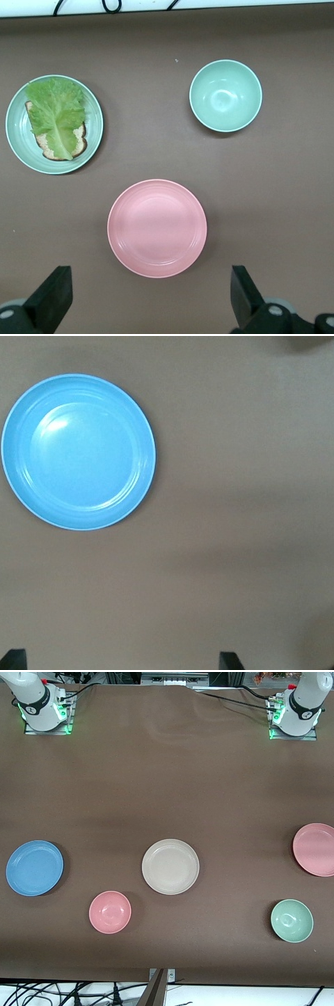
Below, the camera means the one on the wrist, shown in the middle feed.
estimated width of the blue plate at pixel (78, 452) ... 20.2 cm
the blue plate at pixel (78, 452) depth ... 44.6 cm
